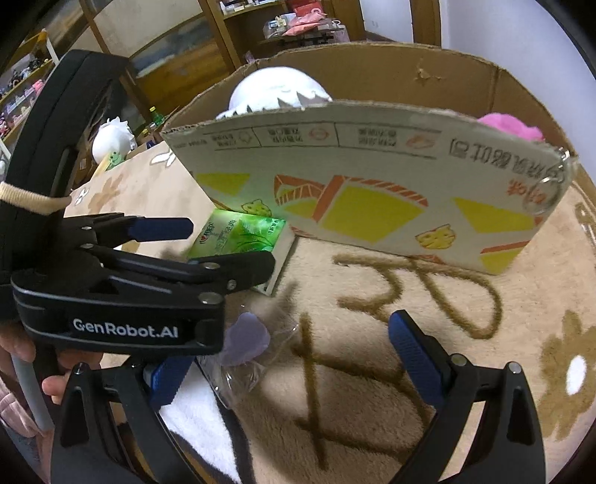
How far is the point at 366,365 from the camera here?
4.86 inches

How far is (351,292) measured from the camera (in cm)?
15.0

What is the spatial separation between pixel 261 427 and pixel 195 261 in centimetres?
12.0

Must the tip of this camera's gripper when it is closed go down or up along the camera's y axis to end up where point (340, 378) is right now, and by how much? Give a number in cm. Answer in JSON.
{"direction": "down", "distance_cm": 4.5}

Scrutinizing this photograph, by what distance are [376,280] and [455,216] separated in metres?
0.070

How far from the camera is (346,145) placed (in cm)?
8.9

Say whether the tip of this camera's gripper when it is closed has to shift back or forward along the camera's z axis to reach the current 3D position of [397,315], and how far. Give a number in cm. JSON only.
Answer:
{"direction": "back", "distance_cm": 2.8}

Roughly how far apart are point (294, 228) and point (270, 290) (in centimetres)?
5.0

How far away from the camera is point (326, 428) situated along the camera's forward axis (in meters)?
0.110

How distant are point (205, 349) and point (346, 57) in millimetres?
234

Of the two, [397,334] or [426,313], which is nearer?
[397,334]

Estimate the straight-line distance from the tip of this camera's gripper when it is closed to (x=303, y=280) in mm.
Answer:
38

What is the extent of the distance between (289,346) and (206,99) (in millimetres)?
200

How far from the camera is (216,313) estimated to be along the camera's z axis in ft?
0.207

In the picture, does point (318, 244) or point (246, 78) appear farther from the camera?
point (318, 244)

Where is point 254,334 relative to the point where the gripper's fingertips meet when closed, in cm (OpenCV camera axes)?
(-2.9, 2.1, 1.2)

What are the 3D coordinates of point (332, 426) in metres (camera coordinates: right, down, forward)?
(0.022, 0.111, 0.110)

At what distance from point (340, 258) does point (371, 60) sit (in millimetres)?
178

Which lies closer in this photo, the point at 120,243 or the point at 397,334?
the point at 397,334

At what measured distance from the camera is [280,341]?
146mm

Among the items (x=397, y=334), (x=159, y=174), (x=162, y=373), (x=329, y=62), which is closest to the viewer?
(x=162, y=373)

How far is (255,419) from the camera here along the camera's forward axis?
0.121m

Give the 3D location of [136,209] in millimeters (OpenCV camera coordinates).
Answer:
(-250, -60, 292)

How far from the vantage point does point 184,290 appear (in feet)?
0.214

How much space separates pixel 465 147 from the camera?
64 mm

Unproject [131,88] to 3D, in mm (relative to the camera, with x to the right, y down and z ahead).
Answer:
(-1034, -992, 885)

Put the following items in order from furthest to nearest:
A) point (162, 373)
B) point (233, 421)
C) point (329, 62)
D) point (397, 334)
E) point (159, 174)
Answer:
point (159, 174), point (329, 62), point (233, 421), point (397, 334), point (162, 373)
